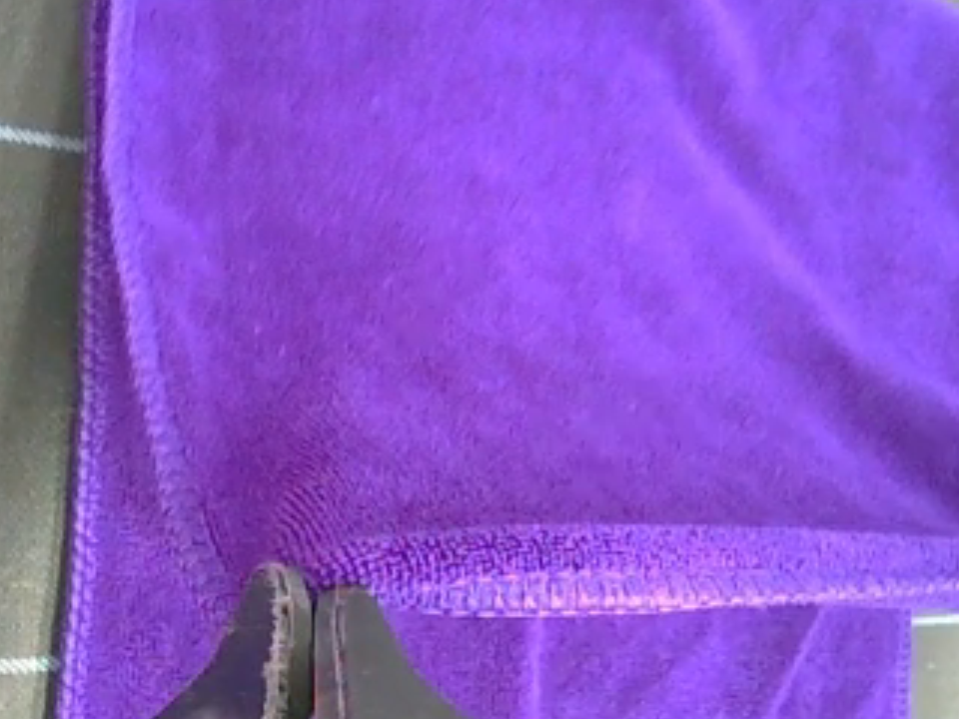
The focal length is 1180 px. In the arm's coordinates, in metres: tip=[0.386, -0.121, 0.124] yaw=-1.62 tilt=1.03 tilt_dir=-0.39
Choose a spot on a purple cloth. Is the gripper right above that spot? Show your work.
Purple cloth: at (546, 286)
Spot straight below the gripper: (60, 578)
Error right in the picture ≈ 0.109 m
Error up in the picture ≈ 0.067 m
Picture right, in the arm's axes = (cos(yaw), sin(yaw)) = (cos(-1.62), sin(-1.62)) = (-0.049, -0.999)
Picture up, in the arm's axes = (-sin(yaw), cos(yaw)) = (0.999, -0.049)
Move = error right × picture right + error up × picture up = 0.109 × (-0.049, -0.999) + 0.067 × (0.999, -0.049) = (0.062, -0.112) m
Target = tip + move = (0.386, -0.121) + (0.062, -0.112) = (0.448, -0.233) m
Distance to move = √(0.062² + (-0.112)²) = 0.128 m
Lined up (within 0.02 m)? 0.128 ≥ 0.02, so no
